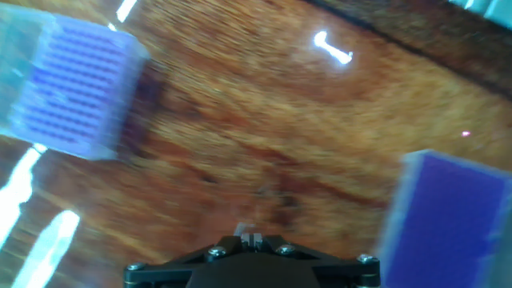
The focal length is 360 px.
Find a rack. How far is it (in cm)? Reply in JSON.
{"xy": [74, 90], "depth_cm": 33.5}
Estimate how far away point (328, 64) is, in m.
0.371
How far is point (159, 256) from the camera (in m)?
0.364
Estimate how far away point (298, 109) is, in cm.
36.9
